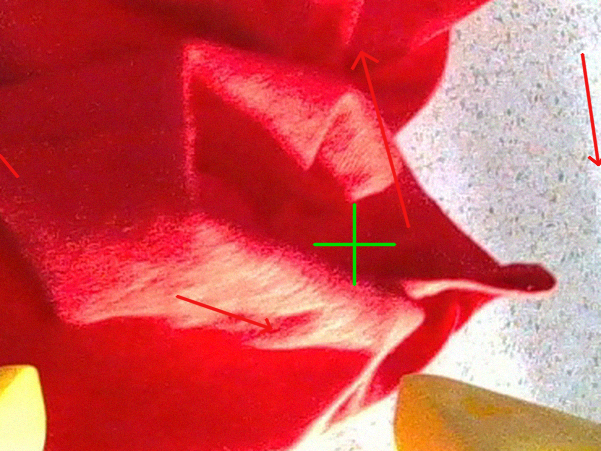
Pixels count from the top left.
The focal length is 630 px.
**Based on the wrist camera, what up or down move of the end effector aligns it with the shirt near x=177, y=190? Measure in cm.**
Up 2.5cm

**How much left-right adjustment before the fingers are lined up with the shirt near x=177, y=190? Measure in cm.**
Left 0.7cm

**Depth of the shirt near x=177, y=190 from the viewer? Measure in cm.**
10.0cm

